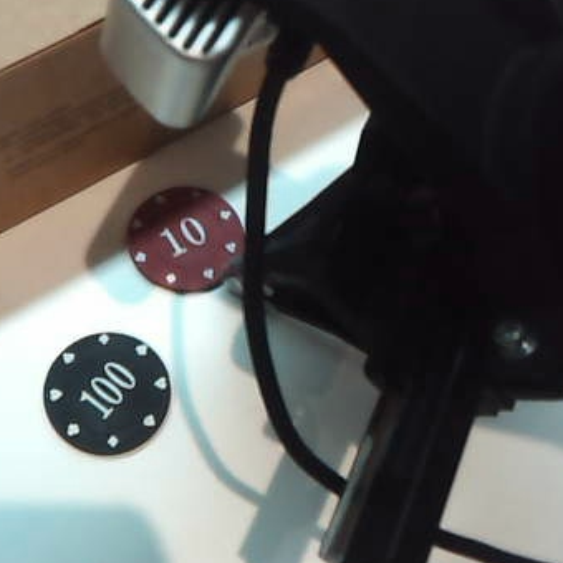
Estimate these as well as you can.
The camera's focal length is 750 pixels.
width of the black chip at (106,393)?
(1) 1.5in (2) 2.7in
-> 1
